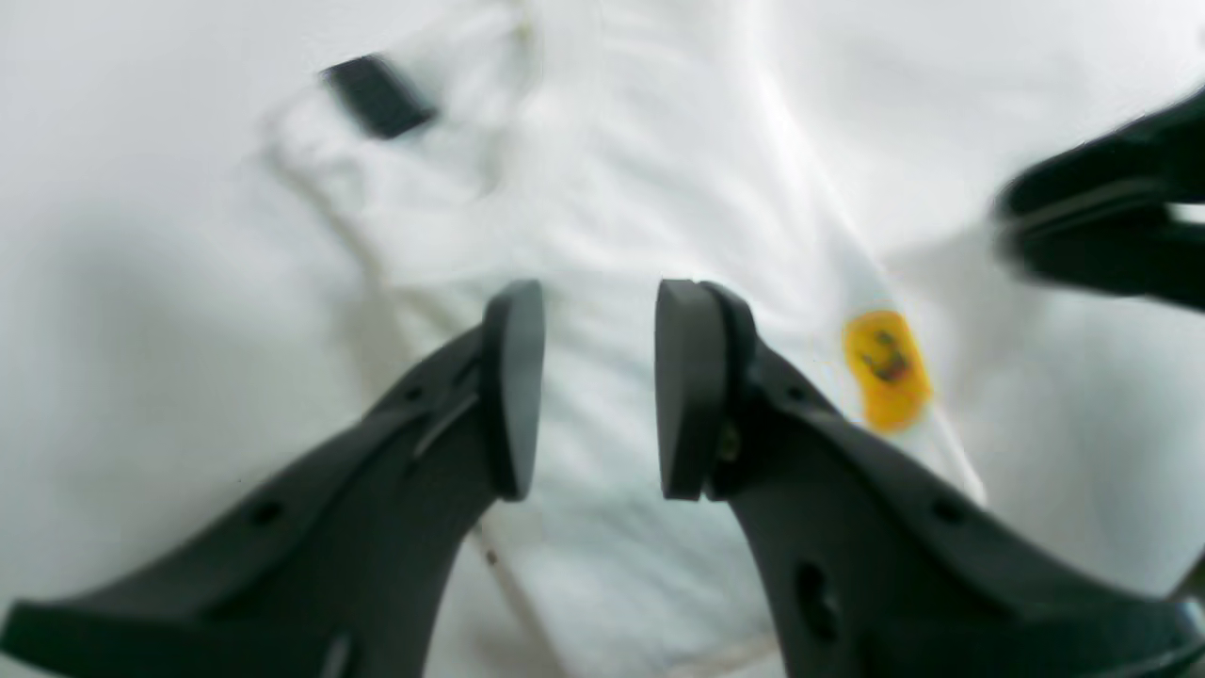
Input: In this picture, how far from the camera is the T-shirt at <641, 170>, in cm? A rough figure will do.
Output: Roughly 21 cm from the viewpoint.
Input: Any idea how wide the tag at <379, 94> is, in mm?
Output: Approximately 25 mm.
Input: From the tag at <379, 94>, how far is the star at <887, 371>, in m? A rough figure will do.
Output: I'd say 0.24 m.
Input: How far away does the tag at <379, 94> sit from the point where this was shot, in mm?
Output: Roughly 208 mm.
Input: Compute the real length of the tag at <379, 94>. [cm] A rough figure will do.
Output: Around 4 cm long.
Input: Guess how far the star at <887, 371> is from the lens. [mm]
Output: 206 mm or so.
